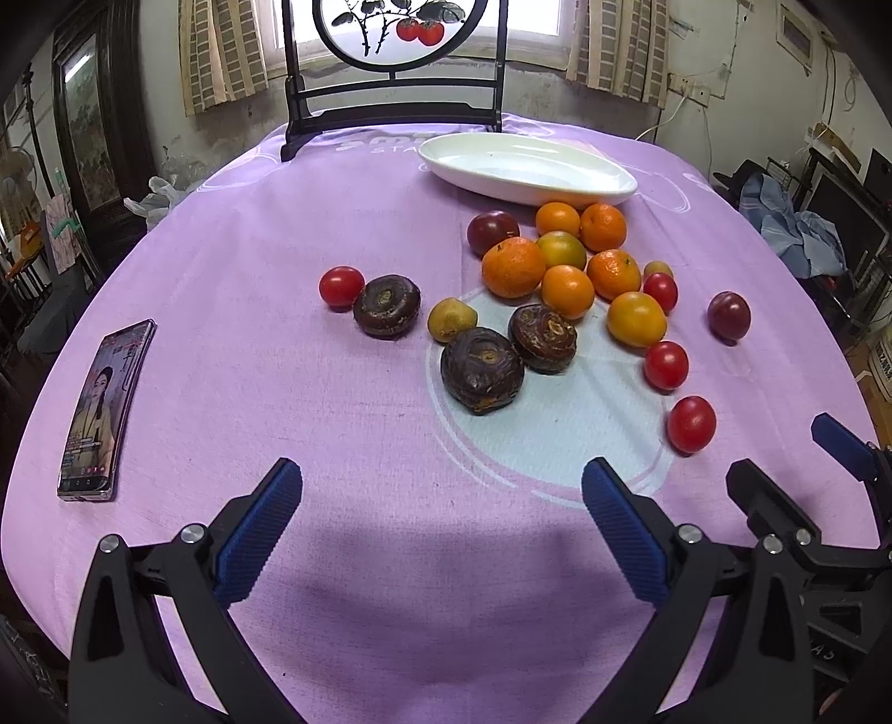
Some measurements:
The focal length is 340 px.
Is the small red tomato near column 692, row 418 the wrong answer to 'which is more to the right in this image, the small red tomato near column 692, row 418 or the dark brown fruit near column 481, row 370?'
Options: no | yes
no
Which side of the dark brown fruit near column 481, row 370 needs a block so the small red tomato near column 692, row 418 can't slide sideways into it, right or left, from the camera's view?
Options: left | right
right
